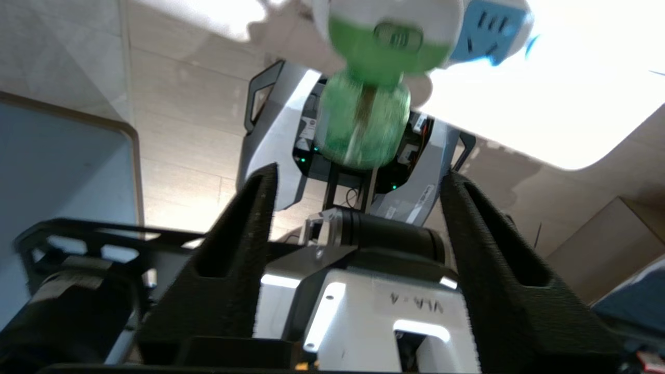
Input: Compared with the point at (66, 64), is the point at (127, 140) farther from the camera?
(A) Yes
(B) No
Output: A
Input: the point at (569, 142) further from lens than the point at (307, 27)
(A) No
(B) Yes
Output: B
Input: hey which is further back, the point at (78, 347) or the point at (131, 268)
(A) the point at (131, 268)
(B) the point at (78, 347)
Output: A
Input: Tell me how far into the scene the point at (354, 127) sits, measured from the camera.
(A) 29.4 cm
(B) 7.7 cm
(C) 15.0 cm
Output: C
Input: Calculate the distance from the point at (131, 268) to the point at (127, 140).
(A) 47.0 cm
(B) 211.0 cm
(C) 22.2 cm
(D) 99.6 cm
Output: D
